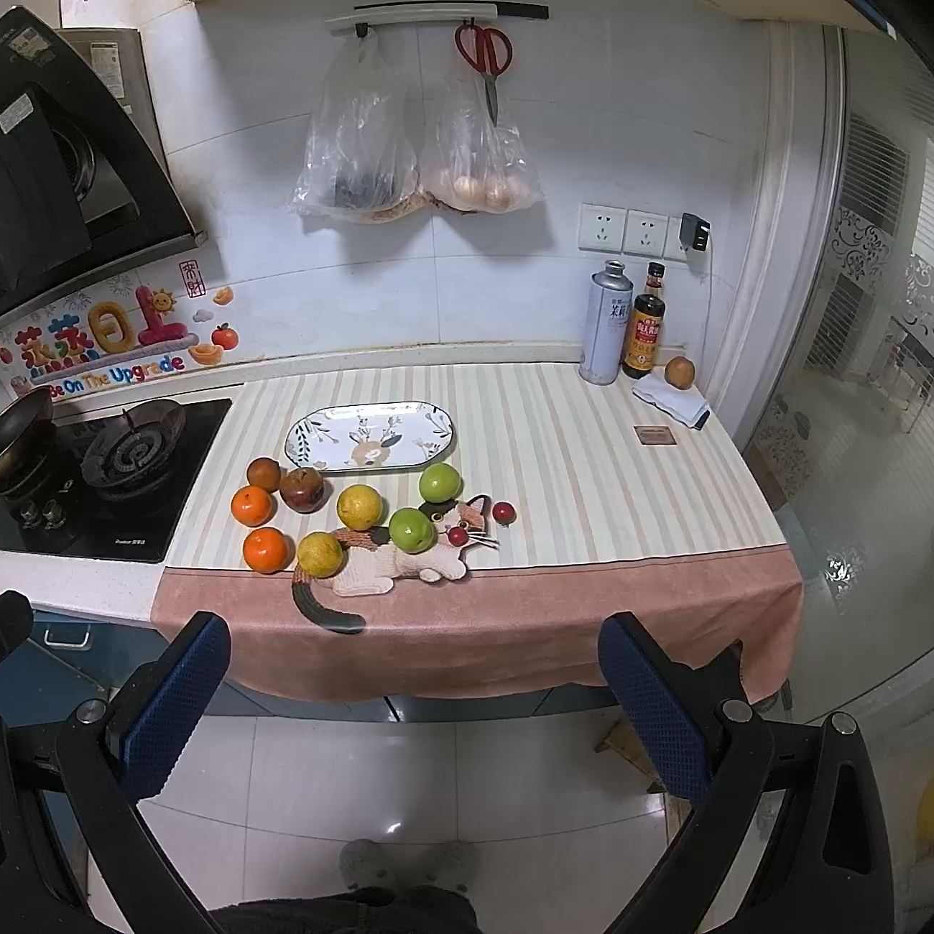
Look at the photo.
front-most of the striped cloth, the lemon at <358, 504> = lemon
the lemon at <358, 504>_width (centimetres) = 6
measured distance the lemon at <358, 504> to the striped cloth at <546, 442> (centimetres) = 33
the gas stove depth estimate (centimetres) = 71
